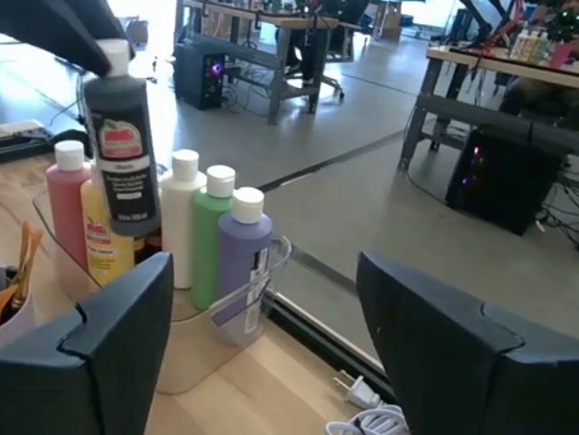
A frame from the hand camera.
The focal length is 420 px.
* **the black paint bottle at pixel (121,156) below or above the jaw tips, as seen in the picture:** Above.
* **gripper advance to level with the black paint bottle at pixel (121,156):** 0.214 meters.
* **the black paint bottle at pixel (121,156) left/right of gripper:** Left.
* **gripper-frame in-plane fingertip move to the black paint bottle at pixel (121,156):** 0.099 meters left, 0.022 meters down.
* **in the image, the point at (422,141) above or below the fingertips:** Above.
